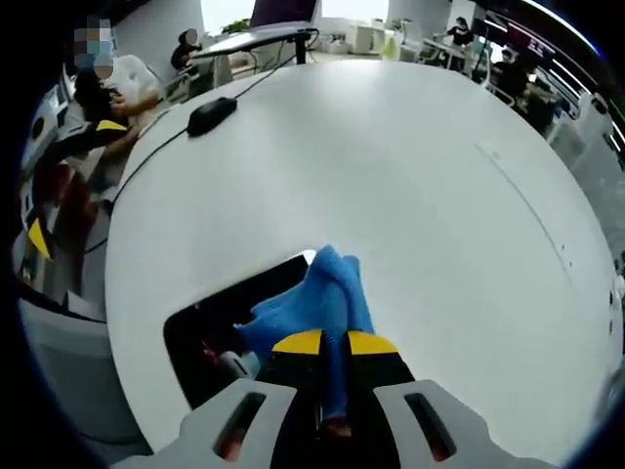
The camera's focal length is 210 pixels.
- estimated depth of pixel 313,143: 22.5 centimeters
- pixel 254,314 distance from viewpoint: 12.9 centimeters
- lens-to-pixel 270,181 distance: 19.6 centimeters
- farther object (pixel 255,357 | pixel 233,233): pixel 233,233
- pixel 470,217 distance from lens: 17.8 centimeters
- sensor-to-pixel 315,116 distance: 25.6 centimeters
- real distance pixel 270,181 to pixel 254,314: 12.9 centimeters
